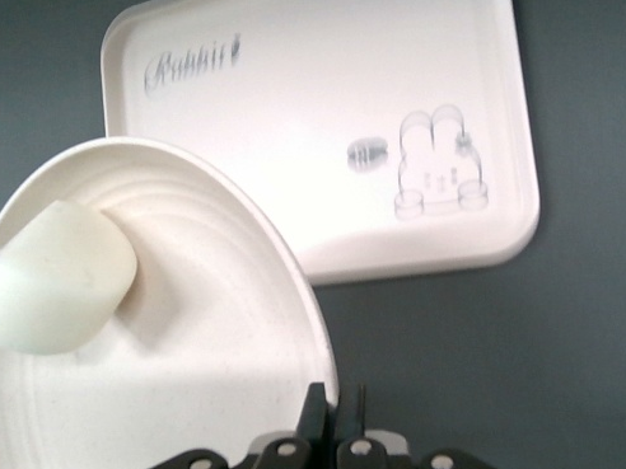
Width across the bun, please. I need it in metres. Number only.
0.059
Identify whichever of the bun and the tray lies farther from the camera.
tray
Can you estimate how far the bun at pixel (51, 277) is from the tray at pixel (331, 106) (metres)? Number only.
0.214
